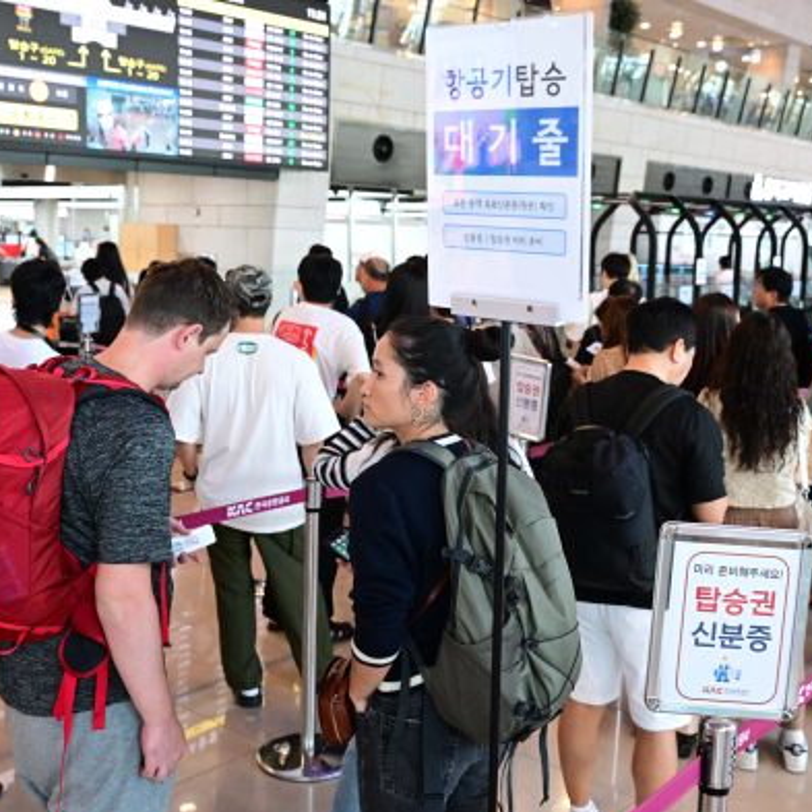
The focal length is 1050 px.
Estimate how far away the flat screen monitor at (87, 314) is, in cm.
789.5
